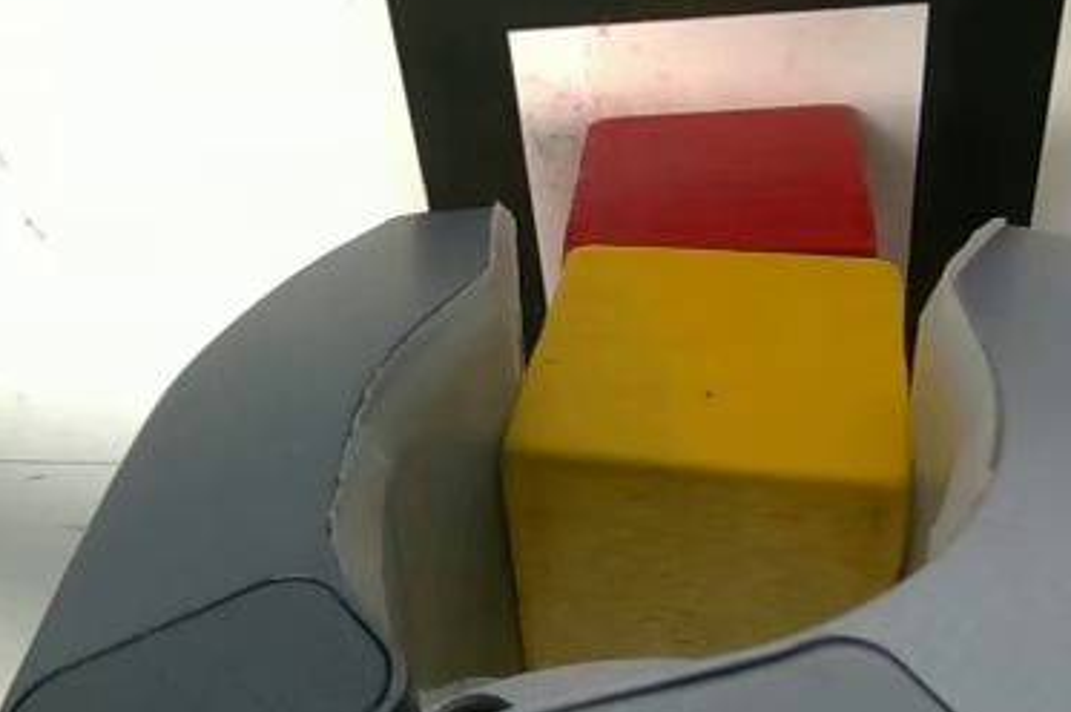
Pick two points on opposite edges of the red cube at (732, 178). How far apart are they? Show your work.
Actual span ≈ 4.1 cm
Edges: (579, 175), (869, 181)
Span in pixels = √((869 - 579)² + (181 - 175)²) = 290 px
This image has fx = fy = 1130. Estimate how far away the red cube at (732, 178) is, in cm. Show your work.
Depth = focal length × actual span / span in pixels = 1130 × 4.1 / 290 = 16.0 cm
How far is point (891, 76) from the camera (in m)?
0.17
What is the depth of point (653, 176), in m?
0.16
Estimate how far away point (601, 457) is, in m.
0.11
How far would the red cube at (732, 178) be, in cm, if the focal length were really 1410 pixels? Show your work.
Depth = focal length × actual span / span in pixels = 1410 × 4.1 / 290 = 19.9 cm
